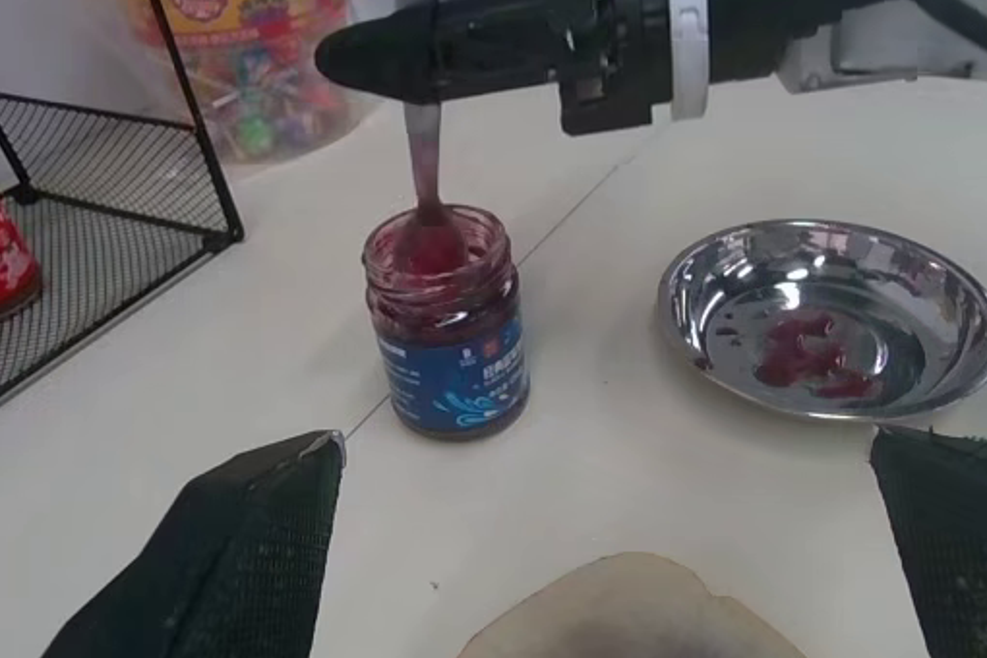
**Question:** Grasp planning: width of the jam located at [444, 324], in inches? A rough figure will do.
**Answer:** 2 inches.

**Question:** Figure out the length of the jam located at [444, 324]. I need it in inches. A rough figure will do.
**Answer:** 3 inches.

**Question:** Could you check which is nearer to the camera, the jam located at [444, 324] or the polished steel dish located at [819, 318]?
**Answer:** The jam.

